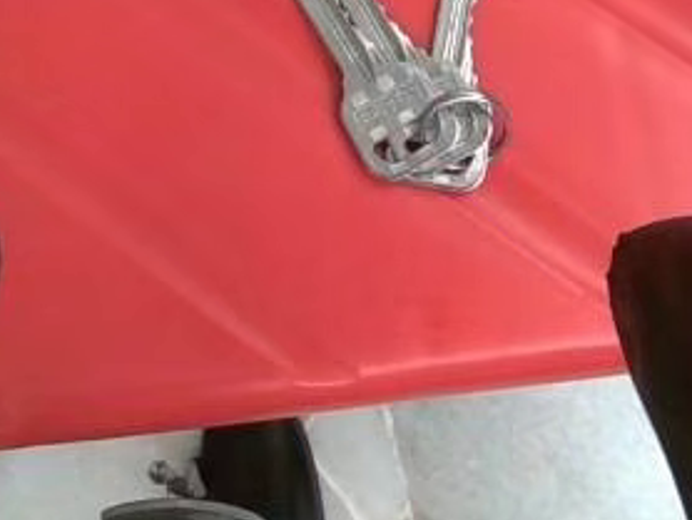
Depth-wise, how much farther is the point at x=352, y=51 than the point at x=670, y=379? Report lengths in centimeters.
10.6cm.

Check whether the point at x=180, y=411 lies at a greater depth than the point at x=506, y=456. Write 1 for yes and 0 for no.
0

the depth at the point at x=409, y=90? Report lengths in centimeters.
20.0cm.

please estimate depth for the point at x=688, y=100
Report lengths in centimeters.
20.1cm.

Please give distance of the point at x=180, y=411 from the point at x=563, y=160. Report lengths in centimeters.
9.1cm.

